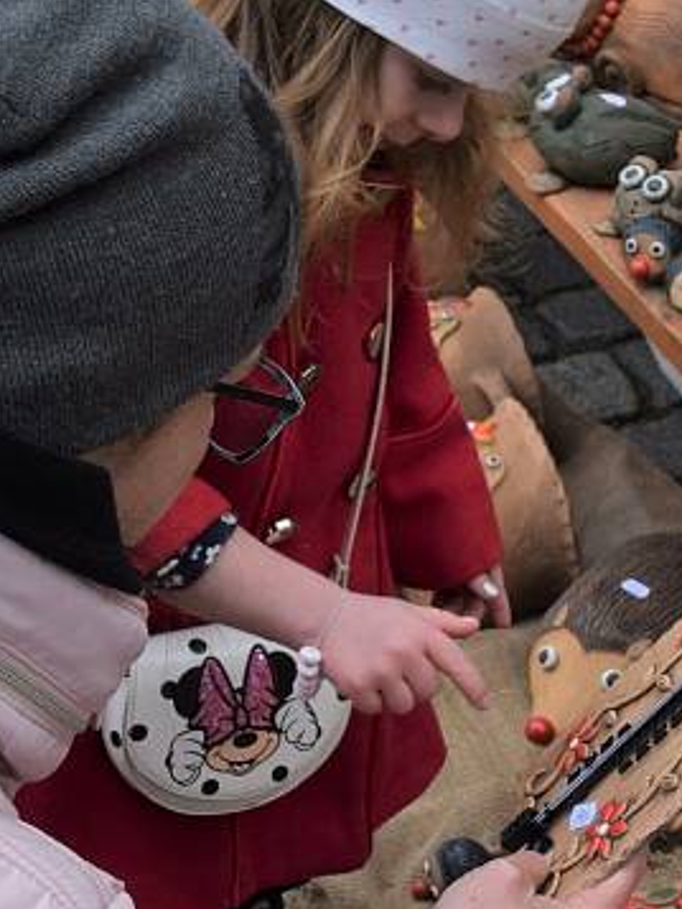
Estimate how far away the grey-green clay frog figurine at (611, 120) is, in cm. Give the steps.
Edges: (526, 128), (679, 128)
Actual span ≈ 21.2 cm
Span in the image = 679 − 526 = 153 px
Focal length ≈ 1900 px
Distance = focal length × actual span / span in the image = 1900 × 21.2 / 153 = 263.3 cm
